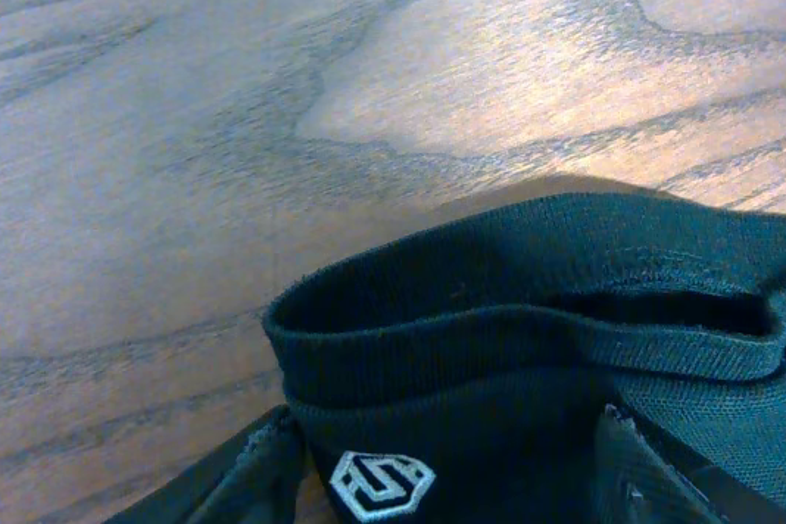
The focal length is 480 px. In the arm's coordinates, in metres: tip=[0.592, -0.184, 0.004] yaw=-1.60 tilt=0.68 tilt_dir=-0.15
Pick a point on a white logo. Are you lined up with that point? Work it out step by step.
White logo: pixel (381, 482)
Going straight down, the gripper lands at: (448, 429)
Error right in the picture ≈ -0.013 m
Error up in the picture ≈ -0.009 m
Picture right, in the arm's axes = (cos(yaw), sin(yaw)) = (cos(-1.60), sin(-1.60)) = (-0.029, -1.000)
Picture up, in the arm's axes = (-sin(yaw), cos(yaw)) = (1.000, -0.029)
Move = error right * picture right + error up * picture up = -0.013 * (-0.029, -1.000) + (-0.009) * (1.000, -0.029) = (-0.009, 0.013) m
New position = tip + move = (0.592, -0.184) + (-0.009, 0.013) = (0.583, -0.171) m
Length of the move = sqrt((-0.009)^2 + 0.013^2) = 0.016 m
Lined up (within 0.02 m)? 0.016 < 0.02, so yes
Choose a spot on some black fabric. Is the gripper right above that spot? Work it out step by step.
Black fabric: pixel (571, 303)
Going straight down, the gripper lands at: (448, 429)
Error right in the picture ≈ 0.026 m
Error up in the picture ≈ 0.026 m
Picture right, in the arm's axes = (cos(yaw), sin(yaw)) = (cos(-1.60), sin(-1.60)) = (-0.029, -1.000)
Picture up, in the arm's axes = (-sin(yaw), cos(yaw)) = (1.000, -0.029)
Move = error right * picture right + error up * picture up = 0.026 * (-0.029, -1.000) + 0.026 * (1.000, -0.029) = (0.025, -0.027) m
New position = tip + move = (0.592, -0.184) + (0.025, -0.027) = (0.617, -0.211) m
Length of the move = sqrt(0.025^2 + (-0.027)^2) = 0.037 m
Lined up (within 0.02 m)? 0.037 >= 0.02, so no
